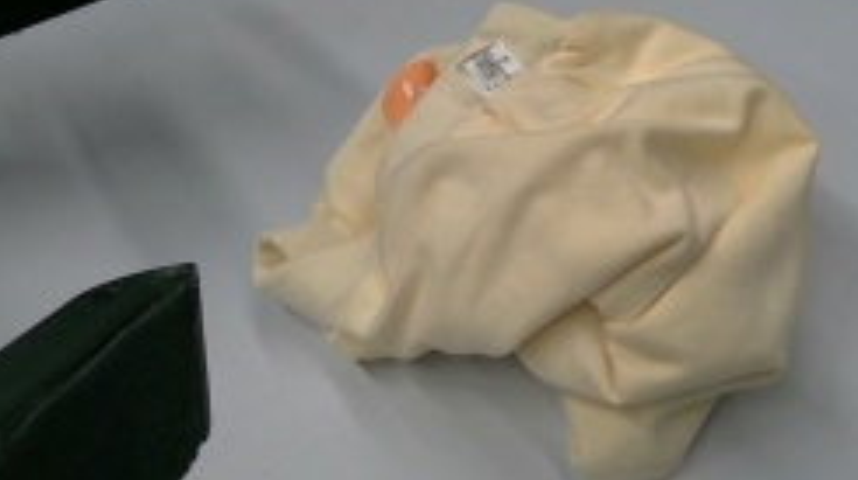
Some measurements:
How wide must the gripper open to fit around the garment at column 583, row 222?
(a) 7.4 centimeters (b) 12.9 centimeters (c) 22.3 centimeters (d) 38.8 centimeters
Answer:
(b) 12.9 centimeters
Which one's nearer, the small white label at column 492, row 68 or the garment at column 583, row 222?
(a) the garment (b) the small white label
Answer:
(a) the garment
